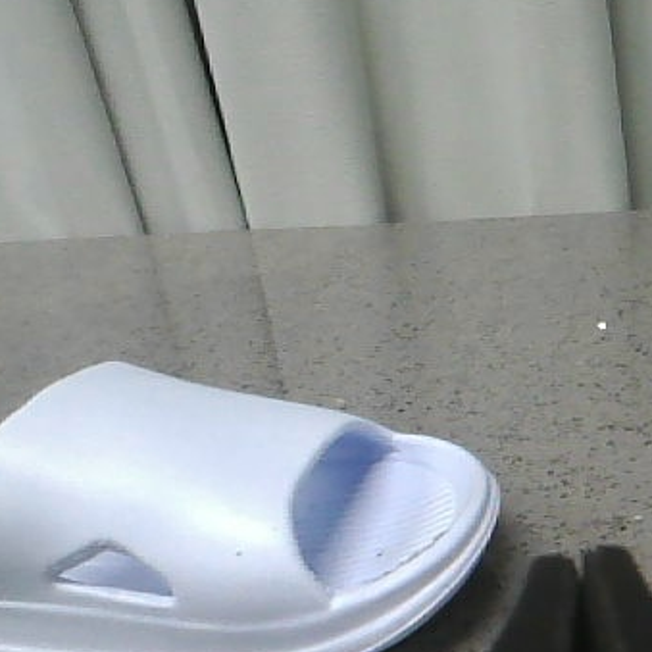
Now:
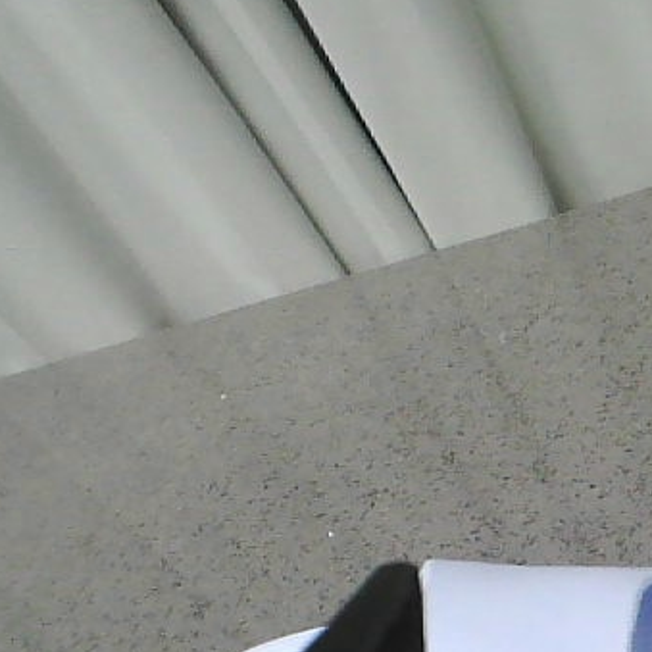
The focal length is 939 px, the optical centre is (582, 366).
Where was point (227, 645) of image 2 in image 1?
out of view
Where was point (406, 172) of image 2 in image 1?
[242, 138]
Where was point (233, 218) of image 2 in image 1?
[39, 139]
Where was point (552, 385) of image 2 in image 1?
[328, 329]
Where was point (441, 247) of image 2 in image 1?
[256, 227]
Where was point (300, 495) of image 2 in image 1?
[1, 376]
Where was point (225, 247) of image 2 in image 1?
[20, 170]
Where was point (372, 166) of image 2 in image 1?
[207, 123]
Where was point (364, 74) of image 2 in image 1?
[227, 24]
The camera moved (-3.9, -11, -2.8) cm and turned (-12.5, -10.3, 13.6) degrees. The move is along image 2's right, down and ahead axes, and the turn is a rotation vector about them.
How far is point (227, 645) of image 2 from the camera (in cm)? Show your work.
Match in image 1: out of view, so can't triangulate
Depth by eye ~ 42.8 cm
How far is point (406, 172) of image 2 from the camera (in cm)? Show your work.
Match in image 1: (242, 138)
Lens distortion: small
Corrected for the turn = (242, 138) rotated by (12.5, 10.3, -13.6) degrees = (337, -3)
Shift in y = -3 - 172 = -175 px
Pixels from centre = -3 - 366 = -369 px
Depth = (focal length * move down - pixels from centre * move ahead) / shift = (939 * (-11) - (-369) * (-2.8)) / (-175) = (-10329 - 1033.2) / (-175) = -11362.2 / (-175) = 64.9 cm
